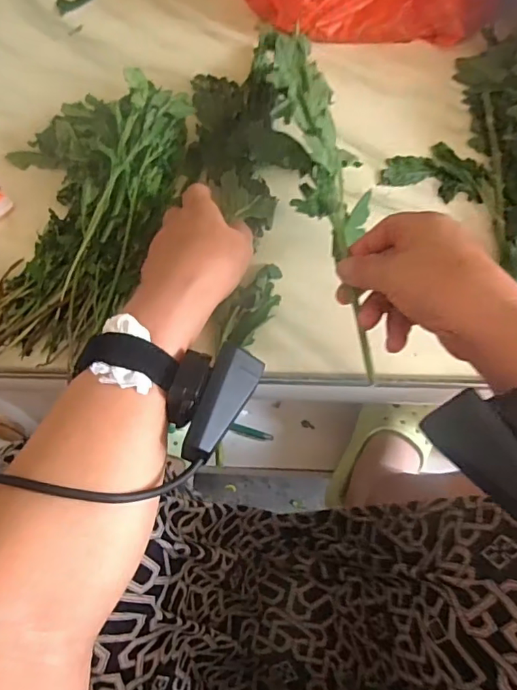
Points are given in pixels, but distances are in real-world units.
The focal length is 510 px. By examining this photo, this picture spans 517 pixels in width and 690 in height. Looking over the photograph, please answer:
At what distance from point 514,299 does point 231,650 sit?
13.95 inches

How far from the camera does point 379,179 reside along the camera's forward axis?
20.62 inches

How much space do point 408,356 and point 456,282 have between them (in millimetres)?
141

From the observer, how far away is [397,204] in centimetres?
51.6

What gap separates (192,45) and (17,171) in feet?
0.810

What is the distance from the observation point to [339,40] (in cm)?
60.8

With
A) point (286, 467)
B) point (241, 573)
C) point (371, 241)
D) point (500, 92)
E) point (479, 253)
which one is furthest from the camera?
point (286, 467)

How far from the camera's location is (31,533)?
22.3 cm

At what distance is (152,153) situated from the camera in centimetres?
46.2

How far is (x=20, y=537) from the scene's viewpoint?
0.220 metres

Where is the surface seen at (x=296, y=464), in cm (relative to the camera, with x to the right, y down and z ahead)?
(5.4, 18.1, 77.0)

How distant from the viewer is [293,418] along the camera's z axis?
0.793 meters

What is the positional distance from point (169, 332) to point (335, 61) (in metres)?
0.437

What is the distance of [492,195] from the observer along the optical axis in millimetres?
512

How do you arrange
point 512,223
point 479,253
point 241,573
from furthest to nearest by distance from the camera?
point 512,223
point 241,573
point 479,253

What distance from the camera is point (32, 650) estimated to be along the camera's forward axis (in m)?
0.205

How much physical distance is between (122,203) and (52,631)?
348 mm

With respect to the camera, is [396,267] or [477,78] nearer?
[396,267]

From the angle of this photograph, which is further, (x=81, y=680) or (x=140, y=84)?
(x=140, y=84)

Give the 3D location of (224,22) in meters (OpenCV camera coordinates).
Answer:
(-0.044, -0.363, 0.615)

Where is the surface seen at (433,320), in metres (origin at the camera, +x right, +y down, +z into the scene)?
(0.099, -0.013, 0.316)

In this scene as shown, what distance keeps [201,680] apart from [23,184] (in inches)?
19.42

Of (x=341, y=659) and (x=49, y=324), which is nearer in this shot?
(x=49, y=324)
